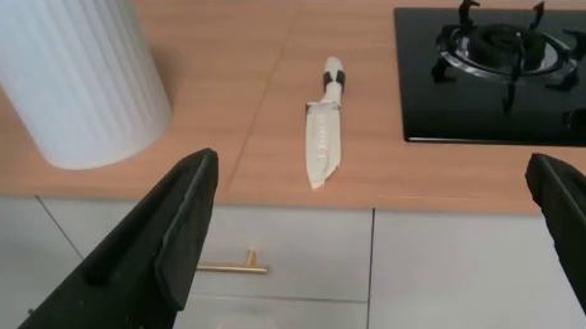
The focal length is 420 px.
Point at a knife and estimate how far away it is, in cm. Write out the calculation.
Location: (325, 136)
Edges: (306, 122), (340, 123)
Size in the image = √((340 - 306)² + (123 - 122)²) = 34 px
Physical size ≈ 4.3 cm
Distance = focal length × physical size / size in the image = 420 × 4.3 / 34 = 53.1 cm
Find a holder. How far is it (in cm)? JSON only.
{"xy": [70, 61], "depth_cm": 39.4}
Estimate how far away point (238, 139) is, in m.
0.511
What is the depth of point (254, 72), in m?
0.635
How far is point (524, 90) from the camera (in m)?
0.588
